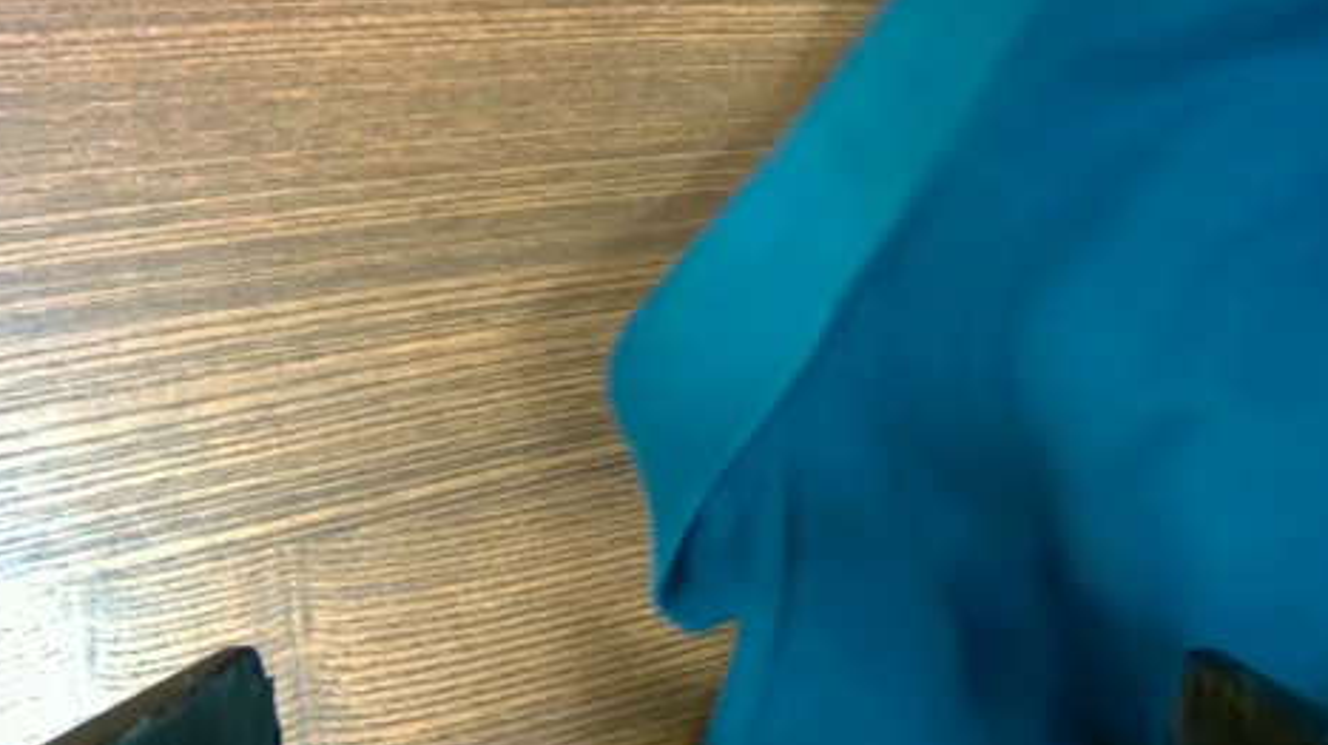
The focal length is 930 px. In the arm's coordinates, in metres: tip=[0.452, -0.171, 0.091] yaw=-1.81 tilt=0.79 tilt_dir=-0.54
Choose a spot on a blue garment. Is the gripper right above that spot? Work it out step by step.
Blue garment: at (1130, 356)
Going straight down, the gripper lands at: (584, 667)
Gap right in the picture ≈ 0.139 m
Gap up in the picture ≈ 0.077 m
Picture right, in the arm's axes = (cos(yaw), sin(yaw)) = (cos(-1.81), sin(-1.81)) = (-0.237, -0.972)
Picture up, in the arm's axes = (-sin(yaw), cos(yaw)) = (0.972, -0.237)
Move = gap right × picture right + gap up × picture up = 0.139 × (-0.237, -0.972) + 0.077 × (0.972, -0.237) = (0.042, -0.153) m
Goal = tip + move = (0.452, -0.171) + (0.042, -0.153) = (0.494, -0.324) m
Distance to move = √(0.042² + (-0.153)²) = 0.159 m
Lined up (within 0.02 m)? 0.159 ≥ 0.02, so no
